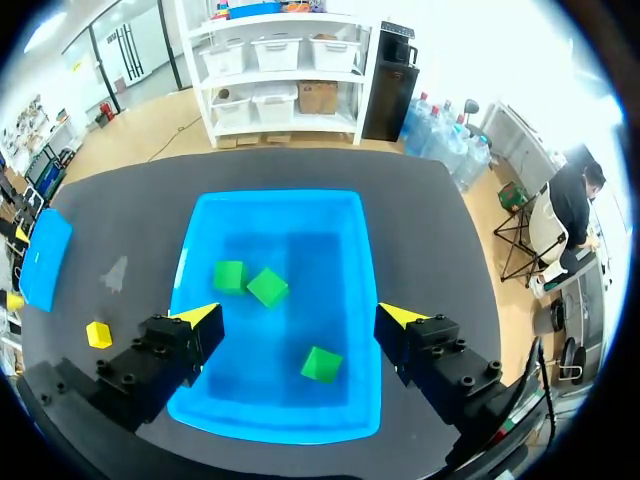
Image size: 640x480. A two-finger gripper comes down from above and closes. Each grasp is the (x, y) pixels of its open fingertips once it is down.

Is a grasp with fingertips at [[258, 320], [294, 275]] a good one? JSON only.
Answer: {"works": true}

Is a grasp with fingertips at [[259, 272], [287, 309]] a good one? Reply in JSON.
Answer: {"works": true}

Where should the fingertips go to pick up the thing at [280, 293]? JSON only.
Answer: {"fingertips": [[257, 317], [294, 276]]}

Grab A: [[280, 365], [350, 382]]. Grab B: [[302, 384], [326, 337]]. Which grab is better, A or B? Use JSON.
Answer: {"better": "B", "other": "blocked"}

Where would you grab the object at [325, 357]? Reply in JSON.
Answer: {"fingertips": [[310, 390], [329, 334]]}

